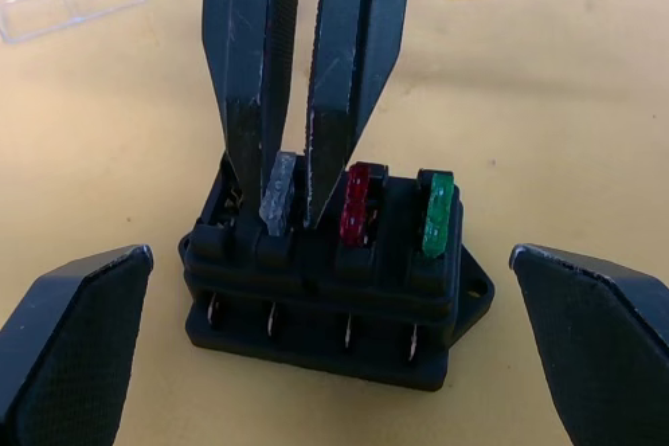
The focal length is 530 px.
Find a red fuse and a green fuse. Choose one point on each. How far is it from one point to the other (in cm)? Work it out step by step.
Red fuse: pixel (355, 211), depth ≈ 11.2 cm
Green fuse: pixel (435, 234), depth ≈ 10.8 cm
Difference across the image ≈ 1.7 cm
Depth difference = 11.2 - 10.8 = 0.4 cm
Distance = √(difference across the image² + depth difference²) = √(1.7² + 0.4²) = 1.7 cm
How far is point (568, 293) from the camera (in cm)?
8.3
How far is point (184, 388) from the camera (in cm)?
13.0
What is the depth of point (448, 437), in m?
0.117
